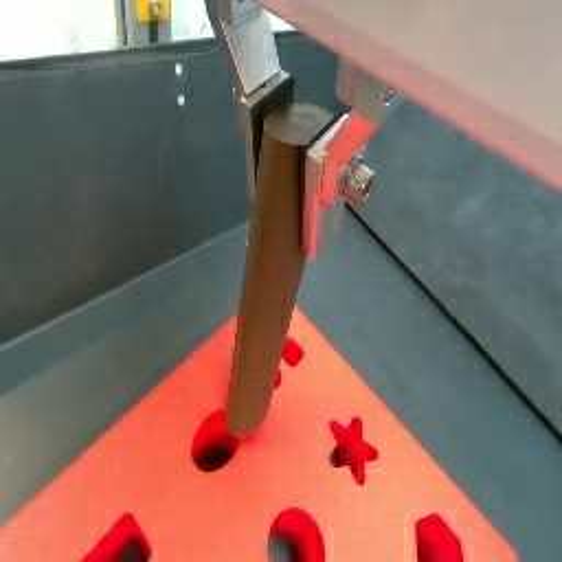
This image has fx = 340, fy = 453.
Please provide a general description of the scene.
A metal gripper holds a brown cylindrical rod above a red board containing holes of various shapes, including a star. The board lies on a dark grey surface enclosed by dark walls. A bright area is visible in the background at the upper left.
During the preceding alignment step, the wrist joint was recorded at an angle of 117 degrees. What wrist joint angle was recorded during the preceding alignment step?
117 degrees
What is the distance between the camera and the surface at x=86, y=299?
approx. 302 mm
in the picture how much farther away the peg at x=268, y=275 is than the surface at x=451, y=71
approx. 83 mm
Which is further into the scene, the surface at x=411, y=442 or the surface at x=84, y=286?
the surface at x=84, y=286
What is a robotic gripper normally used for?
It is normally used to grasp, hold and move objects.
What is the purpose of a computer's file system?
A file system organises how data is stored and retrieved on a storage device.
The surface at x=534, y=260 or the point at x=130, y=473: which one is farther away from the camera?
the surface at x=534, y=260
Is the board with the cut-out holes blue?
No, it is red.
